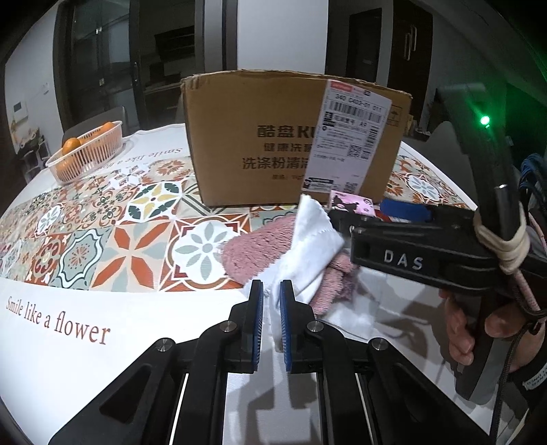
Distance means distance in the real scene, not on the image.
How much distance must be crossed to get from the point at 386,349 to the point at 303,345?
3.3cm

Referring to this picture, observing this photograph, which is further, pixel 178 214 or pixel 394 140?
pixel 178 214

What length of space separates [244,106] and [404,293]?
222 millimetres

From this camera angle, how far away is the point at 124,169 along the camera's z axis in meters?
0.335

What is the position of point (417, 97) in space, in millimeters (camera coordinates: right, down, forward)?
(1852, -1713, 1743)

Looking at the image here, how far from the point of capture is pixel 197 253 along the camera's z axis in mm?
193

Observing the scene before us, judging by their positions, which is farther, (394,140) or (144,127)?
(144,127)

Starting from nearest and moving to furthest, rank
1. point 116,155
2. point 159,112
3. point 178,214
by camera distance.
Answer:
point 178,214, point 116,155, point 159,112

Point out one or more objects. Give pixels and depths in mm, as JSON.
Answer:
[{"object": "large cardboard box", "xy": [291, 137], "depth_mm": 184}, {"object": "patterned tile cloth", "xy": [103, 240], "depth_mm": 199}, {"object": "white cloth", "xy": [309, 250], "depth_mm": 135}, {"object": "tissue pack", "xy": [350, 204], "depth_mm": 204}, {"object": "pink fuzzy towel", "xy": [255, 252], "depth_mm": 151}]

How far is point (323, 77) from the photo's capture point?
0.468 ft

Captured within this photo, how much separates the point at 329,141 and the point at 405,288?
0.161 m

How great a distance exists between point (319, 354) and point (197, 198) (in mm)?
238

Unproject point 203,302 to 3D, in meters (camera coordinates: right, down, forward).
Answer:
(-0.054, 0.056, 0.157)

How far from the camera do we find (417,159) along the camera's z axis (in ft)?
1.351

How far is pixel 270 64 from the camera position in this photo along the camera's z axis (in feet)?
3.376

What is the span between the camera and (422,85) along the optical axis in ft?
5.311

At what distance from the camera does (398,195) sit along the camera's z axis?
0.907ft

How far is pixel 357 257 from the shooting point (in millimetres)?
107
